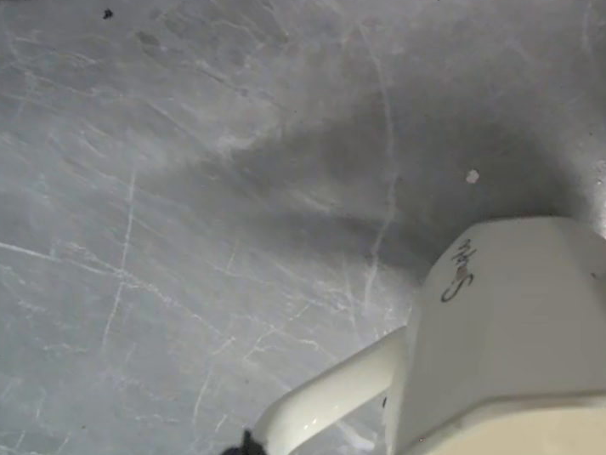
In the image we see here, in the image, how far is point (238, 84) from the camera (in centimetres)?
20.2

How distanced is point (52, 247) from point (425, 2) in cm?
16.5

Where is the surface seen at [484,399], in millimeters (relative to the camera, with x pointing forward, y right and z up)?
(97, 32, -28)

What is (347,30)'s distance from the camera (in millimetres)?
184

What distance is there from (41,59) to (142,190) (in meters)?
0.054

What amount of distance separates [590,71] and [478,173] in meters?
0.049

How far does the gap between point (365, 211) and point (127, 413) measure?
0.435 feet

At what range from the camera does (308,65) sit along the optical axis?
0.192 m

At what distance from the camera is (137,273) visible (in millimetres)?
241

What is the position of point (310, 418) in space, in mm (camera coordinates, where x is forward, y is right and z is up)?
(161, 4, -46)

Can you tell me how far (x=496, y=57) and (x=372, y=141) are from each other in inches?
1.98

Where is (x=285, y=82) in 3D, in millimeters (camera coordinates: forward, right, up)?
(197, -5, 47)

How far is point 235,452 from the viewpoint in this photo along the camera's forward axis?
10.1cm

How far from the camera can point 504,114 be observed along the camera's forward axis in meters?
0.179

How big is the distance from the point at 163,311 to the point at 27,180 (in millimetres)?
66

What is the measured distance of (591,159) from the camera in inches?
6.91

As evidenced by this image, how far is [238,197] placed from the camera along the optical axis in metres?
0.217

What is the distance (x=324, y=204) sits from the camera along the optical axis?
20.9 centimetres
